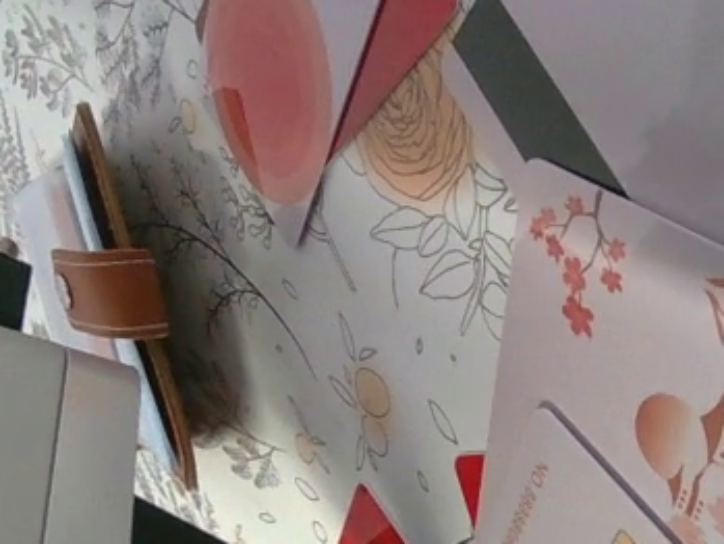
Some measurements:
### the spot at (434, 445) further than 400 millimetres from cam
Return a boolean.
false

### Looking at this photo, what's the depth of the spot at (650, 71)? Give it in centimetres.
10.9 centimetres

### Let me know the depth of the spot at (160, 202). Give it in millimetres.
267 millimetres

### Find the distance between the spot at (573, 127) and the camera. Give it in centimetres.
12.2 centimetres

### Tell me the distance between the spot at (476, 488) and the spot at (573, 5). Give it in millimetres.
87 millimetres

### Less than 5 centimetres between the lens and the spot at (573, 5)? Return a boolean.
false

